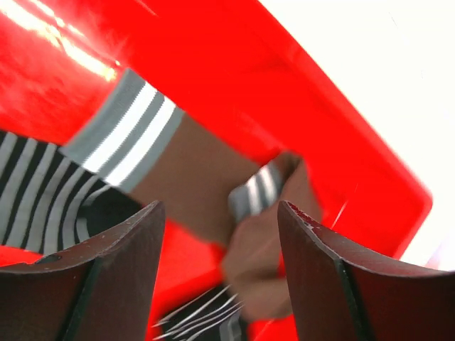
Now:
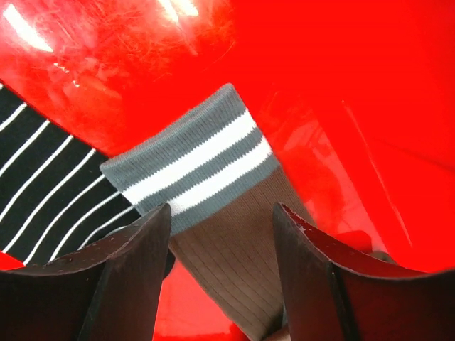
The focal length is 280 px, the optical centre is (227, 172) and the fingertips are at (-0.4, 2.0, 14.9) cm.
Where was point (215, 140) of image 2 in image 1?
[133, 107]
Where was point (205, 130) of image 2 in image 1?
[124, 103]
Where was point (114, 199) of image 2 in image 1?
[78, 174]
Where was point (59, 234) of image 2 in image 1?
[43, 219]
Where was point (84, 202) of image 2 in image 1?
[56, 184]
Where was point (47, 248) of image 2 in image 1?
[36, 234]
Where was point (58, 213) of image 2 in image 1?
[39, 200]
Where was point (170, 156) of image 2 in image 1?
[107, 127]
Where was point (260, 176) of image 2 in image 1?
[176, 124]
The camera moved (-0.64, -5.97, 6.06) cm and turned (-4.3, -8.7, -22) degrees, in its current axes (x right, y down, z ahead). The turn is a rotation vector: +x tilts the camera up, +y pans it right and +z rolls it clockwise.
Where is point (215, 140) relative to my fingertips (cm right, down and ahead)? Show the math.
Same point in image 1: (133, 107)
Lens distortion: small
Corrected for the turn = (133, 107) rotated by (4.3, 8.7, 22) degrees = (210, 65)
Shift in y = 65 − 140 = -75 px
Pixels from centre = 65 − 172 = -107 px
Depth = (focal length × move down − pixels from centre × move ahead) / shift = (280 × (-5.97) − (-107) × 6.06) / (-75) = (-1671.6 − (-648.42)) / (-75) = -1023.18 / (-75) = 13.6 cm
Right of the camera = (x − centre x) × depth / focal length = (215 − 227) × 13.6 / 280 = -0.6 cm
Down from the camera = (y − centre y) × depth / focal length = (140 − 172) × 13.6 / 280 = -1.6 cm
From the fingertips = (right, down, depth) − fingertips = (-0.6, -1.6, 13.6) − (-0.4, 2.0, 14.9) = (-0.2, -3.6, -1.3) cm
Between the fingers? no
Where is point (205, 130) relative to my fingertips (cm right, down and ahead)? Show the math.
Same point in image 1: (124, 103)
Lens distortion: small
Corrected for the turn = (124, 103) rotated by (4.3, 8.7, 22) degrees = (203, 58)
Shift in y = 58 − 130 = -72 px
Pixels from centre = 58 − 172 = -114 px
Depth = (focal length × move down − pixels from centre × move ahead) / shift = (280 × (-5.97) − (-114) × 6.06) / (-72) = (-1671.6 − (-690.84)) / (-72) = -980.76 / (-72) = 13.6 cm
Right of the camera = (x − centre x) × depth / focal length = (205 − 227) × 13.6 / 280 = -1.1 cm
Down from the camera = (y − centre y) × depth / focal length = (130 − 172) × 13.6 / 280 = -2.0 cm
From the fingertips = (right, down, depth) − fingertips = (-1.1, -2.0, 13.6) − (-0.4, 2.0, 14.9) = (-0.7, -4.0, -1.3) cm
Between the fingers? no
